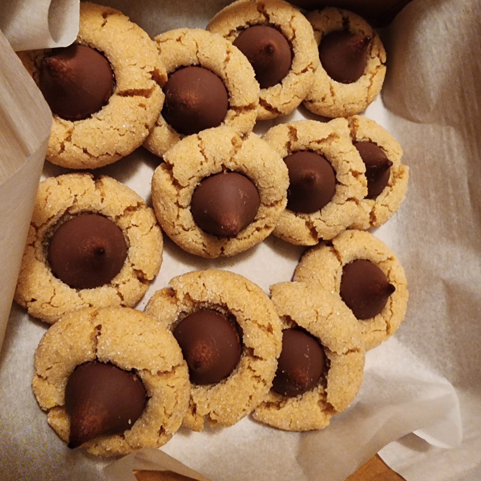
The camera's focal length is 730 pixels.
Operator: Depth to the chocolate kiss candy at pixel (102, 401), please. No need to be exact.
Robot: 8in.
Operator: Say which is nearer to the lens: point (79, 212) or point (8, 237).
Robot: Point (8, 237).
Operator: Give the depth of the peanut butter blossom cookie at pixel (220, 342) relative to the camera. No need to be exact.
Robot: 9in.
